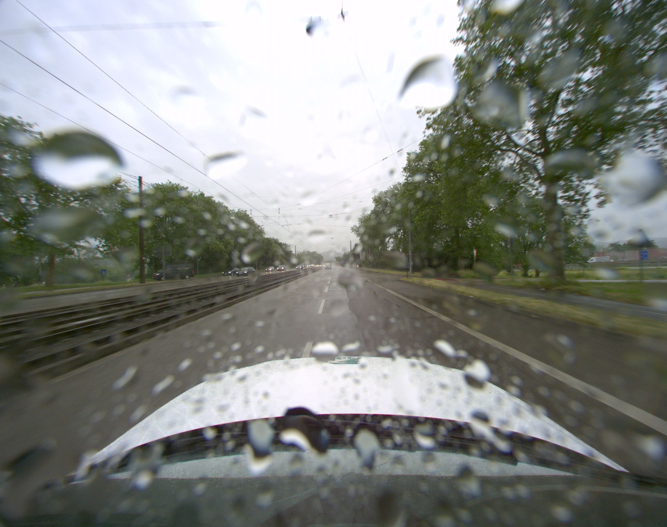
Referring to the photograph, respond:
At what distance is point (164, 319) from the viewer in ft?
24.1

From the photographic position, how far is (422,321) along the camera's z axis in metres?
6.50

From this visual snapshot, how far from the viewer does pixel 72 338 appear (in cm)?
596

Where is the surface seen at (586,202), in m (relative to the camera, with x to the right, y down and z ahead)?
(13.89, -3.31, 13.97)

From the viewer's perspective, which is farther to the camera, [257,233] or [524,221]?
[257,233]

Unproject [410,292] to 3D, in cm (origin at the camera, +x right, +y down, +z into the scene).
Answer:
(358, 150, 1231)

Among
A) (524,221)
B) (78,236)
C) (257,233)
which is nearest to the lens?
(524,221)

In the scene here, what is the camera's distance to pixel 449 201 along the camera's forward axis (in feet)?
56.6

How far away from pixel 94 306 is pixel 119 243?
80.4 ft

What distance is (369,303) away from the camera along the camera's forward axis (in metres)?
9.13

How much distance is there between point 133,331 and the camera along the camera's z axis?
6.12 meters

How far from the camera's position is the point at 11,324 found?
7.34 meters

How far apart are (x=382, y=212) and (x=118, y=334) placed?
173ft

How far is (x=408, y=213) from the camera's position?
37.5m

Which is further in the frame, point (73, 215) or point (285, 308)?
point (73, 215)

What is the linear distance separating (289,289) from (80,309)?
28.6 feet

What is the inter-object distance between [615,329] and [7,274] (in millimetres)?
112160

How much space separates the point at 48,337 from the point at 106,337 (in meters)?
1.47

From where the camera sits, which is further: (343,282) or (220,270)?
(220,270)

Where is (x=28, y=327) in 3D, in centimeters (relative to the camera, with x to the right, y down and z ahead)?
(-813, 170, 656)

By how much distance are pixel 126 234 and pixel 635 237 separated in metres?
42.0

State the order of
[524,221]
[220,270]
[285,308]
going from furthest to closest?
[220,270]
[524,221]
[285,308]

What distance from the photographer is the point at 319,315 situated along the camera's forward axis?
7311 millimetres
